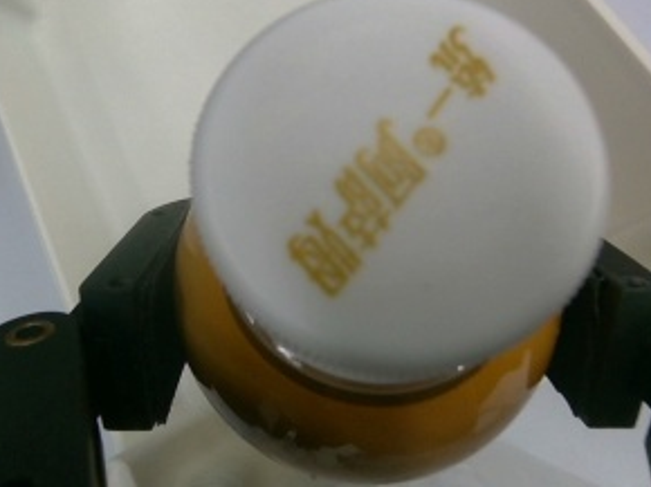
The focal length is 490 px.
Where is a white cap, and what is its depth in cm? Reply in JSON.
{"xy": [400, 155], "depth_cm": 4.6}
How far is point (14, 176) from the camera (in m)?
0.230
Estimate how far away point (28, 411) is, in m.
0.053
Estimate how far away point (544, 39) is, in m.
0.183
